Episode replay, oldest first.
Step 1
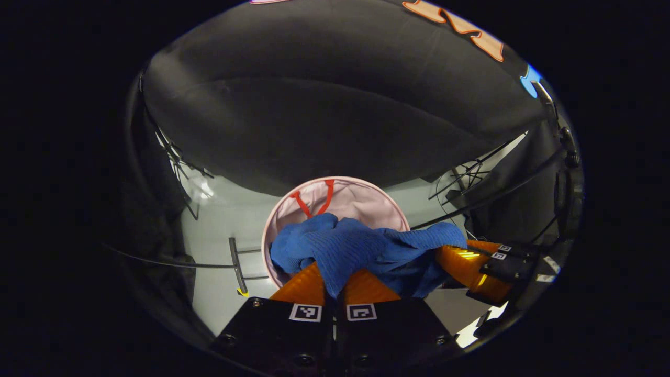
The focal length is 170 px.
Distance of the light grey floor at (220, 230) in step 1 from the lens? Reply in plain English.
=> 671 millimeters, roughly.
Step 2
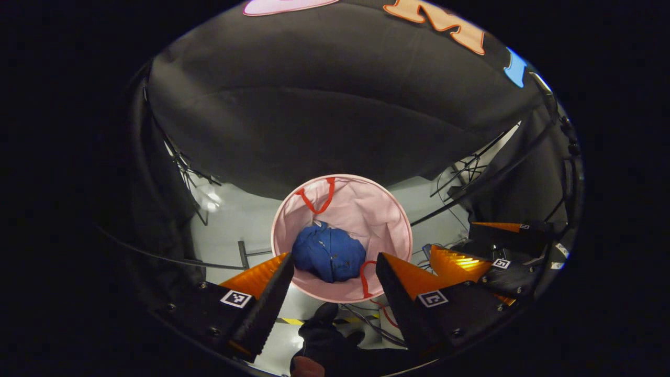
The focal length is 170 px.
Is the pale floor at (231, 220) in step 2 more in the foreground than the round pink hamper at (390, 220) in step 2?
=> no
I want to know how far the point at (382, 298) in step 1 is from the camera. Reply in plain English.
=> 86 millimeters or so.
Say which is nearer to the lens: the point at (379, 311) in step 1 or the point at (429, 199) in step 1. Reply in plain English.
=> Looks like the point at (379, 311) in step 1.
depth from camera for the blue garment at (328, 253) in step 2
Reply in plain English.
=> Maybe 610 millimeters.
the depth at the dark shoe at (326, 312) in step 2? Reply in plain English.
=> Approximately 506 millimeters.
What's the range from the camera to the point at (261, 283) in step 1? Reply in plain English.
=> Looks like 614 millimeters.
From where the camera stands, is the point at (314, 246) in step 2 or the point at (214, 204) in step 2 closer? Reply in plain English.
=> Pretty sure it's the point at (314, 246) in step 2.
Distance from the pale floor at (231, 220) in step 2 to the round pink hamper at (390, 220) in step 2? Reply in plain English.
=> Looks like 781 millimeters.
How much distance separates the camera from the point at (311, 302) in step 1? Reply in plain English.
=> Close to 83 millimeters.
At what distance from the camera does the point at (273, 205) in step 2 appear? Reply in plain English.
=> Roughly 842 millimeters from the viewpoint.
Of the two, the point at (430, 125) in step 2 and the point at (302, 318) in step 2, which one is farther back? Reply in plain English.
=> The farther one is the point at (302, 318) in step 2.
